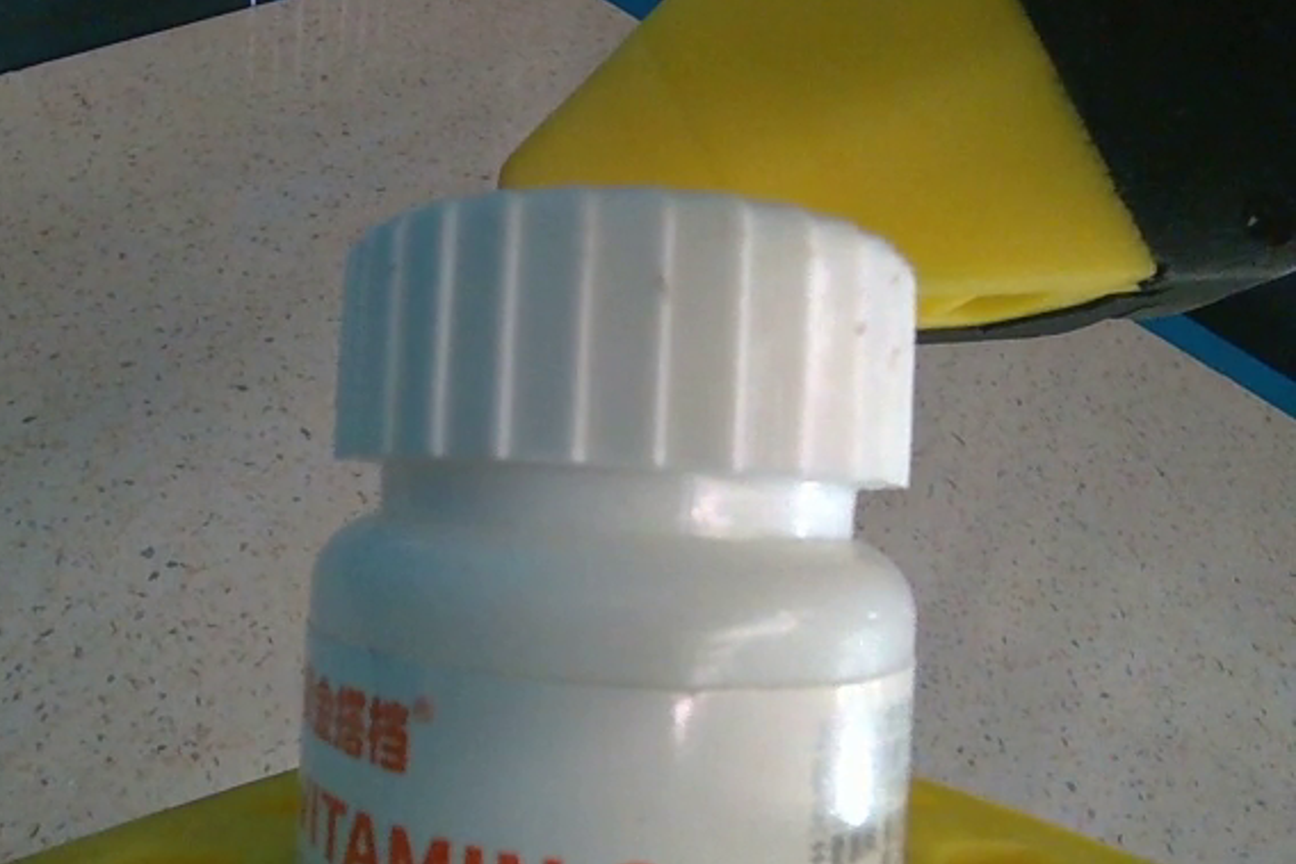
The ribbed white cap at pixel (626, 333) is how far from the camera? (in m) No need to be exact.

0.05 metres

Give me a length estimate for the ribbed white cap at pixel (626, 333). (in m) No need to be exact.

0.04 metres

For this image, determine the depth of the white bottle at pixel (610, 707). (in m) No need to be exact.

0.04 metres

0.03 metres: is the ribbed white cap at pixel (626, 333) wider than that? (yes/no)

no

